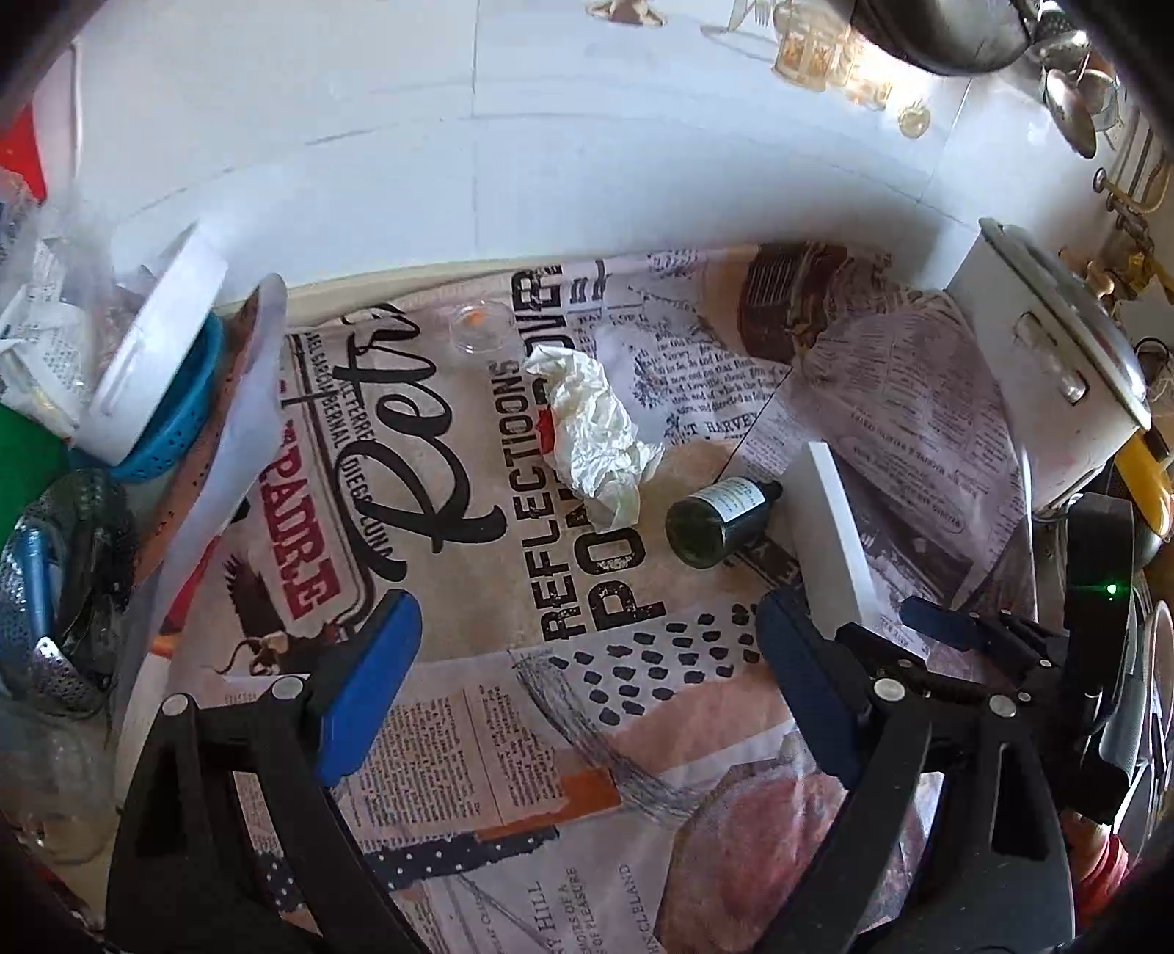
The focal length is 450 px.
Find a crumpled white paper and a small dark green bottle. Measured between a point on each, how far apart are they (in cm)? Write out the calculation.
Crumpled white paper: at (595, 434), depth ≈ 25.2 cm
Small dark green bottle: at (723, 511), depth ≈ 22.3 cm
Offset across the image ≈ 7.7 cm
Depth offset = 25.2 − 22.3 = 2.9 cm
Straight-line distance = √(offset across the image² + depth offset²) = √(7.7² + 2.9²) = 8.2 cm
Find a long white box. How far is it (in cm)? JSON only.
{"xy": [837, 533], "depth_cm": 22.4}
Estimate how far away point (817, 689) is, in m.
0.08
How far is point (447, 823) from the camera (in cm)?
16.6
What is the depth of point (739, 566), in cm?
26.1
